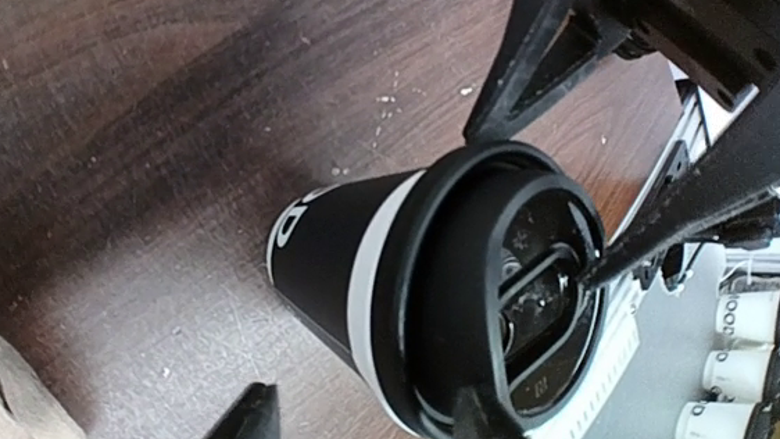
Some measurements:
For the cup located at x=353, y=270 to end up at the lid located at x=516, y=289, does it shift right or left?
[A] right
[B] left
A
Approaching the lid located at x=516, y=289: gripper down or up in the image?
[A] down
[B] up
B
Advancing 7 cm: do the gripper fingertips stop short of the cup located at x=353, y=270?
[A] Yes
[B] No
B
